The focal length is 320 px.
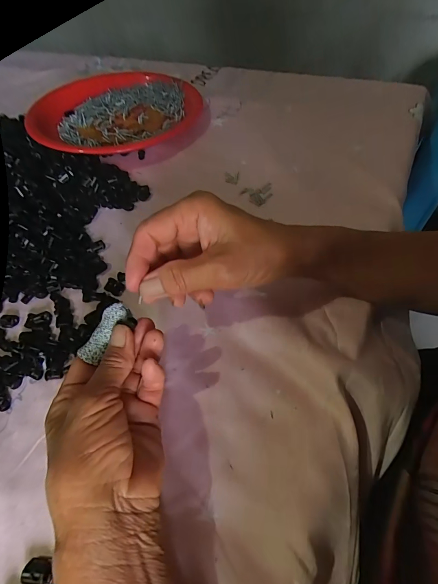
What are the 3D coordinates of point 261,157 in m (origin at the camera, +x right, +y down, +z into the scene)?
(0.057, -0.180, 0.429)

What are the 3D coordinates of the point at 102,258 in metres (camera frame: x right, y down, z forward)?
(-0.129, -0.037, 0.354)

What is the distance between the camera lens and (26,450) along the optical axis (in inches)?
9.68

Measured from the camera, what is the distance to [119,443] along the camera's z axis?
181mm

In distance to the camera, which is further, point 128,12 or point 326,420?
point 128,12

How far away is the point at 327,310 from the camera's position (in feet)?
0.952

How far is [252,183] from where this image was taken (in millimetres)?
401

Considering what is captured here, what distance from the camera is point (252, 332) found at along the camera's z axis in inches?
11.01

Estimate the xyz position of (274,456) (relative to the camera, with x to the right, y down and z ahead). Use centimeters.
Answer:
(3.9, 11.6, 22.6)

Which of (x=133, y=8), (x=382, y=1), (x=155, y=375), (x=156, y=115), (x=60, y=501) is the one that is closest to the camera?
(x=60, y=501)

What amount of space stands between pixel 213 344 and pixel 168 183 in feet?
0.758

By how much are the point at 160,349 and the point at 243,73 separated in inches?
22.26

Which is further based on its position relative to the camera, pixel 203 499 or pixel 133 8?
pixel 133 8

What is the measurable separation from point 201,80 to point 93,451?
61.9 centimetres

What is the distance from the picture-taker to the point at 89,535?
6.06 inches

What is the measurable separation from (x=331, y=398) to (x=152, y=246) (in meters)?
0.174

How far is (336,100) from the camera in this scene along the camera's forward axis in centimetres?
50.2

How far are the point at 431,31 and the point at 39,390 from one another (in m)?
0.960

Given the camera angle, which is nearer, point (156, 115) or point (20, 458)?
point (20, 458)

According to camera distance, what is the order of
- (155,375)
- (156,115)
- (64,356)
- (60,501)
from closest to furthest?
(60,501)
(155,375)
(64,356)
(156,115)

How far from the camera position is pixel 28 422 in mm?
259

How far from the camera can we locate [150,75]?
1.804 feet

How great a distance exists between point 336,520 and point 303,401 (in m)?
0.078
